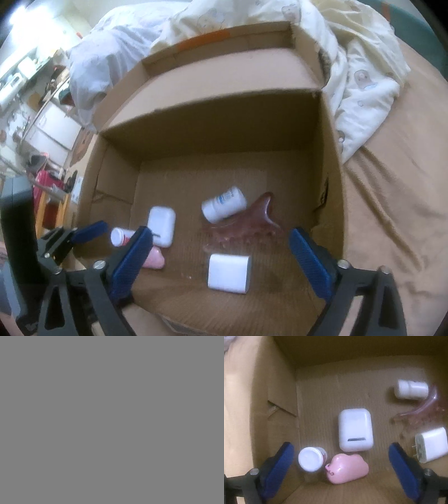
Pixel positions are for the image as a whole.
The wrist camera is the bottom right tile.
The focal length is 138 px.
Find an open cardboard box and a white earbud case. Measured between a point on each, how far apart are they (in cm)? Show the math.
Open cardboard box: pixel (365, 339), depth ≈ 16.5 cm
White earbud case: pixel (355, 429), depth ≈ 16.3 cm
Gap in the image plane ≈ 11.8 cm
Depth gap = 16.5 - 16.3 = 0.2 cm
Straight-line distance = √(gap in the image plane² + depth gap²) = √(11.8² + 0.2²) = 11.8 cm
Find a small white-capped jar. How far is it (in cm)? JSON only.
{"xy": [310, 459], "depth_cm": 13.1}
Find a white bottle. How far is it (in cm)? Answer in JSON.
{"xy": [411, 389], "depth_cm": 16.9}
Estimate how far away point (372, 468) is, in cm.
16.5
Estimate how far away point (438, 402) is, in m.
0.183
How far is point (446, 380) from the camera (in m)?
0.194
